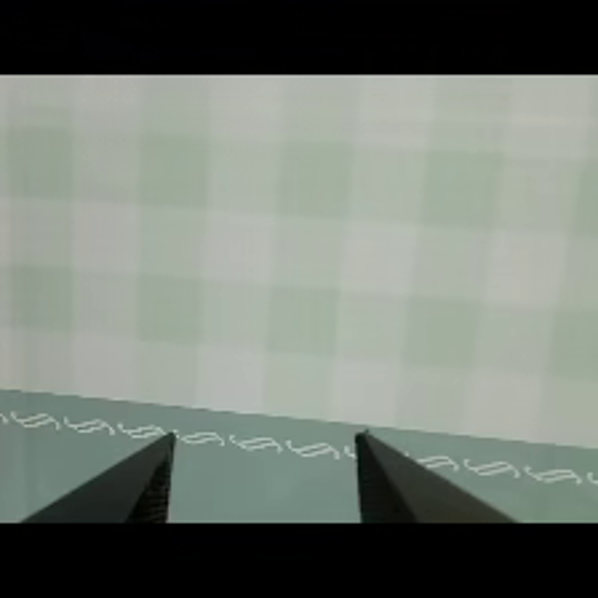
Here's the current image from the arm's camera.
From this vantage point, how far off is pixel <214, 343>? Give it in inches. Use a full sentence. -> Looking through the camera, pixel <214, 343> is about 14.5 in away.
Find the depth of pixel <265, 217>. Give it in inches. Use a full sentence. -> Looking through the camera, pixel <265, 217> is about 13.7 in away.
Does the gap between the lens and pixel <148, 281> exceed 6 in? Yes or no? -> Yes.
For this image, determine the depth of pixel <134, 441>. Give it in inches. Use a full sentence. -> Pixel <134, 441> lies at roughly 15.2 in from the camera.
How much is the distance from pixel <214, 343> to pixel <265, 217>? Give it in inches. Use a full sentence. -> The distance separating pixel <214, 343> and pixel <265, 217> is roughly 3.2 in.
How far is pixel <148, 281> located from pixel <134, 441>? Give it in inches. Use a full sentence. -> The 3D distance between pixel <148, 281> and pixel <134, 441> comes to 4.0 in.
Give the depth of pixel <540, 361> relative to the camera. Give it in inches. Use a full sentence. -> The camera sees pixel <540, 361> at a depth of 13.8 in.
